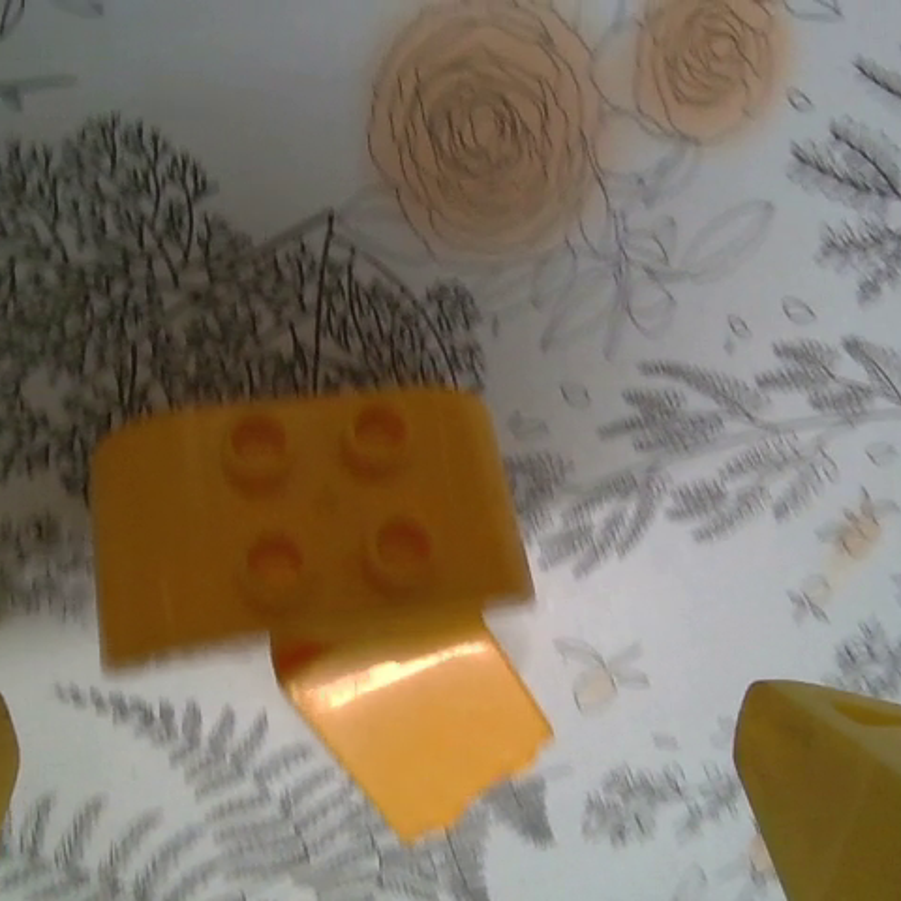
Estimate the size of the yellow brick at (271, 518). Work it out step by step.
Actual size ~ 5.9 cm
Endpoints: (96, 545), (505, 483)
Size in pixels = sqrt((505 - 96)**2 + (545 - 483)**2) = 414 px
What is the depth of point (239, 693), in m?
0.124
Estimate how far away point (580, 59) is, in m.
0.118
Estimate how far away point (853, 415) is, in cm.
14.3
